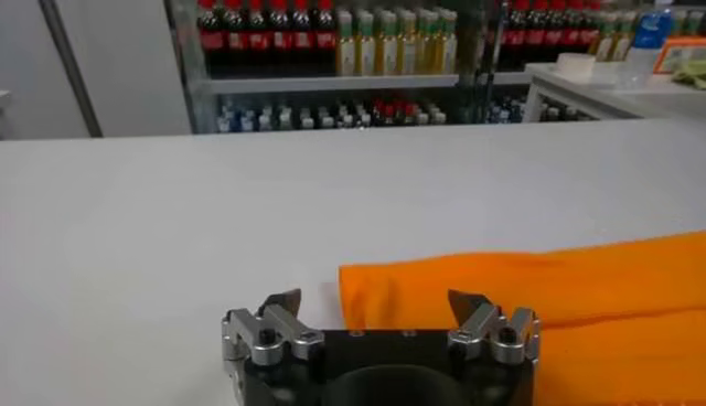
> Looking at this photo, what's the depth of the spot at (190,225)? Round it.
Looks like 15 inches.
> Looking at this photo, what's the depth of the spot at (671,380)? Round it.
Looks like 9 inches.
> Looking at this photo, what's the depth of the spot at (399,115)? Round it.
Looks like 53 inches.
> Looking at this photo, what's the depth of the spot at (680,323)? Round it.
Looks like 10 inches.
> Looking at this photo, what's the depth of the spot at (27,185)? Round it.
Looks like 17 inches.
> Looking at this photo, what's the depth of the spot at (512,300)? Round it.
Looks like 11 inches.
